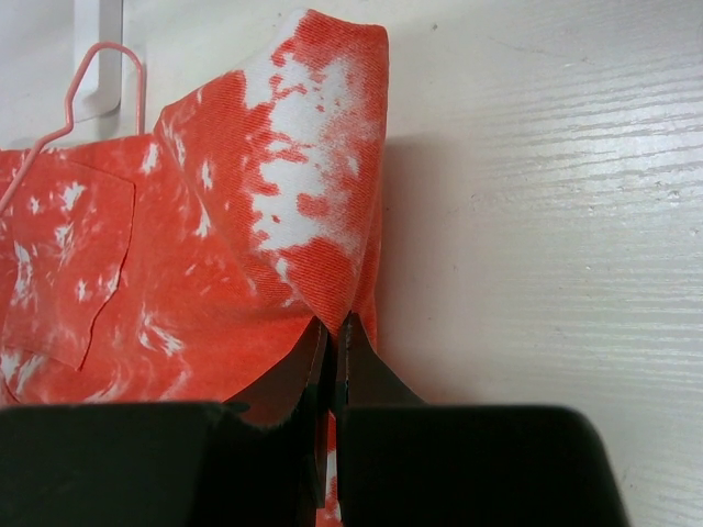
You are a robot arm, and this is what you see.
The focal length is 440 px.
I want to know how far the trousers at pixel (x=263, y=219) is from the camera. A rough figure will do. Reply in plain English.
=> Approximately 13 cm.
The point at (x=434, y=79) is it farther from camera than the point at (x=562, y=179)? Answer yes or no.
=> yes
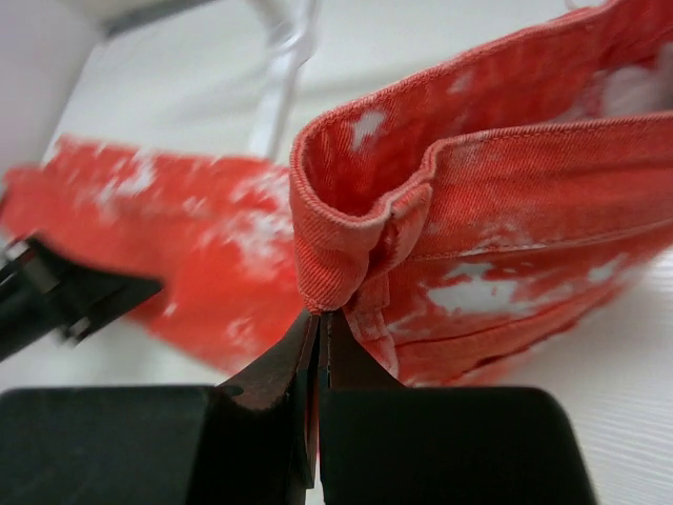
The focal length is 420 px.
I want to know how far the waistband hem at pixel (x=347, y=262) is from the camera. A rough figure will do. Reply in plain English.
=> Approximately 12 cm.
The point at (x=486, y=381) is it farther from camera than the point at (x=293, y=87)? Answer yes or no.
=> no
